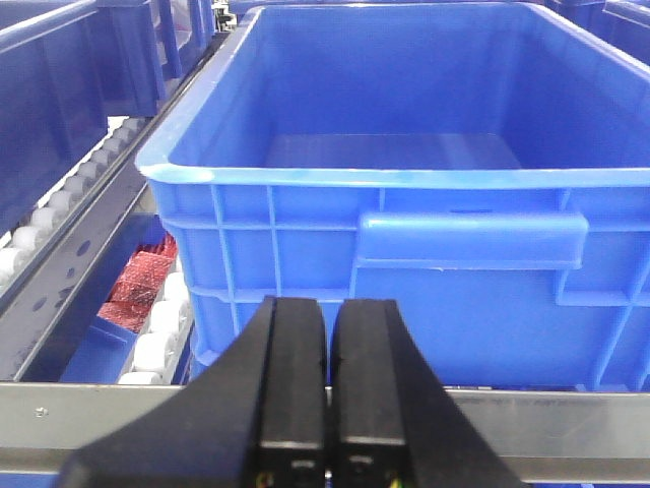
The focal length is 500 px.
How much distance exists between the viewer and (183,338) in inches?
14.63

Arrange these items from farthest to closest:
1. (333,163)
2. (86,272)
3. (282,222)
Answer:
(333,163)
(86,272)
(282,222)

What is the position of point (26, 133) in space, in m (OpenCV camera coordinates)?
(-0.276, -0.084, 0.487)

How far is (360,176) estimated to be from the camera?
22.6 cm

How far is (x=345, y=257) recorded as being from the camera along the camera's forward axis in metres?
0.255

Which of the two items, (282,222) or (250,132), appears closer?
(282,222)

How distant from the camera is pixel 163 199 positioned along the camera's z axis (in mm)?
242

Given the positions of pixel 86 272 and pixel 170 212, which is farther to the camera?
pixel 86 272

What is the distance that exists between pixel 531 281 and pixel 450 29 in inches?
15.83

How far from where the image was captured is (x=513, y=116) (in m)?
0.578

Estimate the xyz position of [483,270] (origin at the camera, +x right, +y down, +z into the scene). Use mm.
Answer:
(87, 25, 258)

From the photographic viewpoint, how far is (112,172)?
587 millimetres

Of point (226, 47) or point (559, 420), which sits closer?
point (559, 420)

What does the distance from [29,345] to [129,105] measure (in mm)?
428

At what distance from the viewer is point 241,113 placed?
0.436 meters

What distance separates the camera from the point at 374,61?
1.962ft

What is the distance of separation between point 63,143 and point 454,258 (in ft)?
1.545

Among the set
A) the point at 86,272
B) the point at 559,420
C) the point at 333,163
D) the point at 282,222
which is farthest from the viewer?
the point at 333,163

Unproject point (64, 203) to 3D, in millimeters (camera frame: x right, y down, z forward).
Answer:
(-258, -18, 525)

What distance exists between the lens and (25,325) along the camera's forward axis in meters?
0.343

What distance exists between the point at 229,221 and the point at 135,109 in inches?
20.01

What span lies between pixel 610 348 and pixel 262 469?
273 millimetres

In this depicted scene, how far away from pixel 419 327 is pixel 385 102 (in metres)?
0.399
